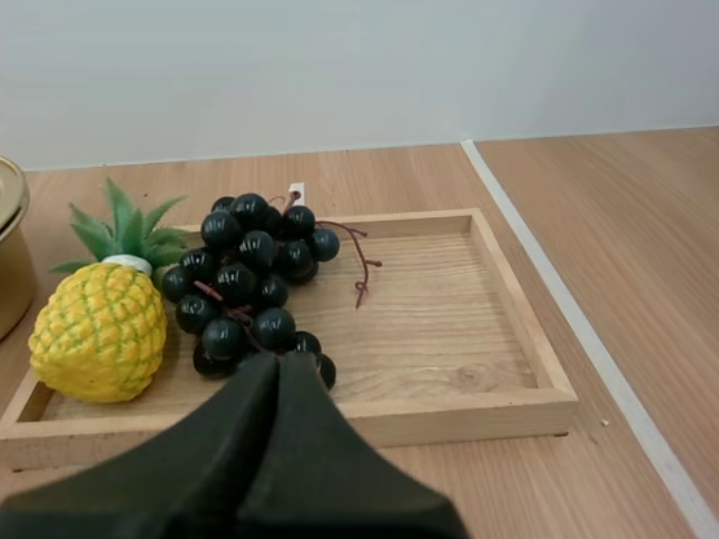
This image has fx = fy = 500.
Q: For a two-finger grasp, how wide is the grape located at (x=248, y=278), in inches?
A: 0.8 inches
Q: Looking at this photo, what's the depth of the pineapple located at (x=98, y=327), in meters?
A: 0.220 meters
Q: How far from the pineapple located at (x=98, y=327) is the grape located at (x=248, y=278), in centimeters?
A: 7.1 centimeters
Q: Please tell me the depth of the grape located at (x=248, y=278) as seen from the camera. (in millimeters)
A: 251 millimeters
